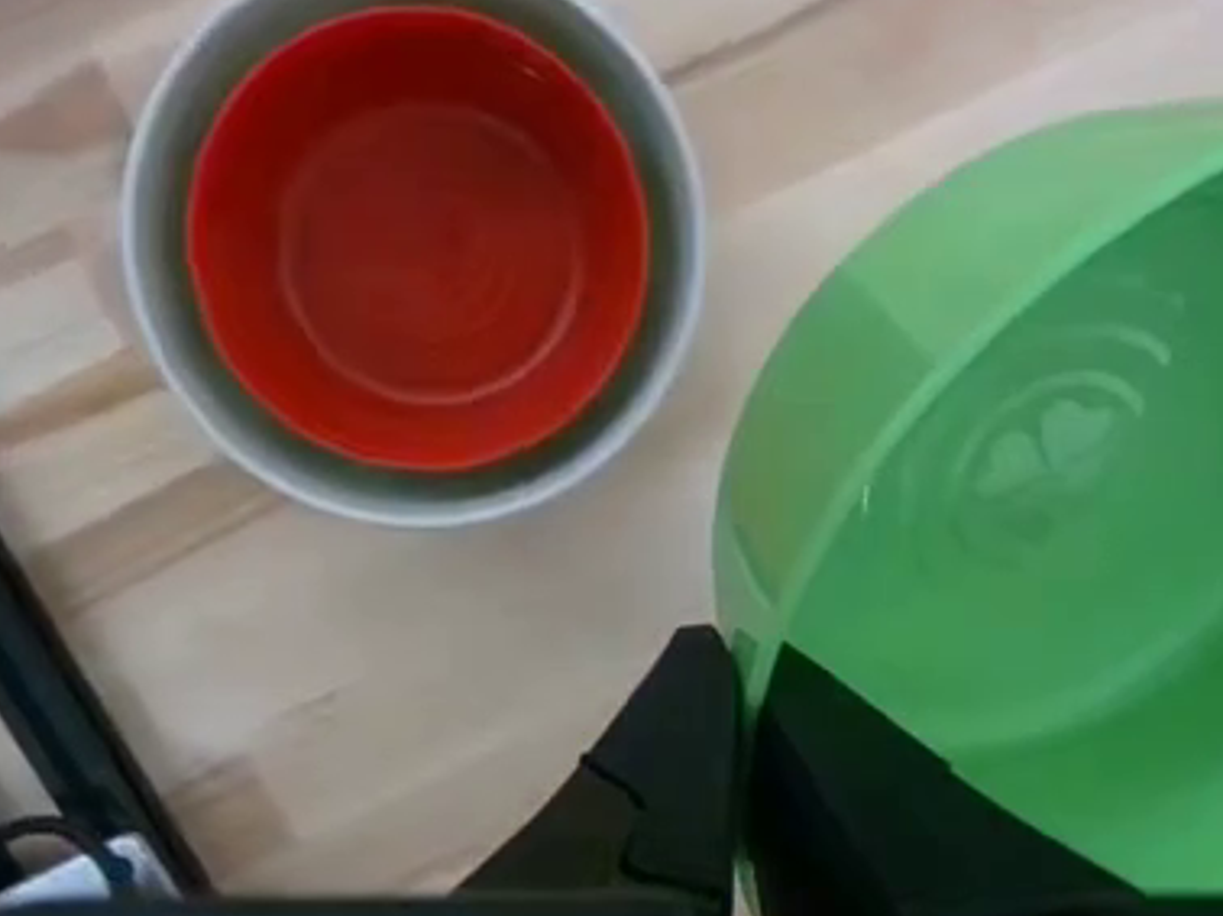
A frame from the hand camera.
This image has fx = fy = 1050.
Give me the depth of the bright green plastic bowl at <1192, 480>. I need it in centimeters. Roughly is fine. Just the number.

16

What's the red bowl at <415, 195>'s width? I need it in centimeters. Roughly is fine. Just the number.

13

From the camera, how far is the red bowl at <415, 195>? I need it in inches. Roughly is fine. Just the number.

14

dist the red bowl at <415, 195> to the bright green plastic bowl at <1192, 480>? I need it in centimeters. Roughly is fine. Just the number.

26

